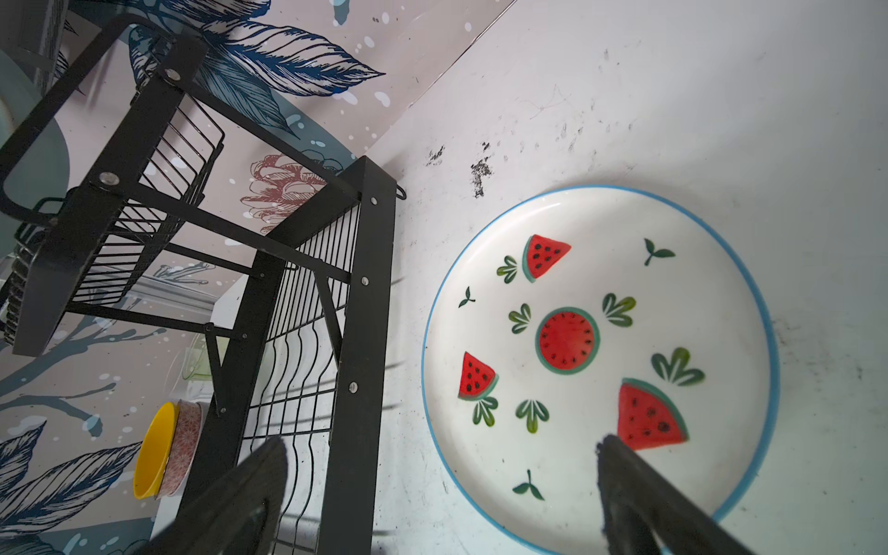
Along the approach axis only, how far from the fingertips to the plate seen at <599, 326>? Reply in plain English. It's 3.7 inches.
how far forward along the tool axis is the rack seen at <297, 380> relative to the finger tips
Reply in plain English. 9.3 inches from the fingertips.
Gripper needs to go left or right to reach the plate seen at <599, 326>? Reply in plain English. From what I can see, right.
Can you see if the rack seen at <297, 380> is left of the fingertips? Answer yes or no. Yes
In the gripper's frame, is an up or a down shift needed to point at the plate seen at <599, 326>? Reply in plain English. It's down in the gripper's frame.
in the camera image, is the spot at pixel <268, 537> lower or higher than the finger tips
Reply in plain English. The spot at pixel <268, 537> is lower in the camera image.
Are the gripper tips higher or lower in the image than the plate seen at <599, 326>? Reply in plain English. The gripper tips are lower in the image.
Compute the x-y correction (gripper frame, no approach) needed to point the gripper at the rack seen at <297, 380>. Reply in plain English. Move 7.1 inches to the left and 8.1 inches down.
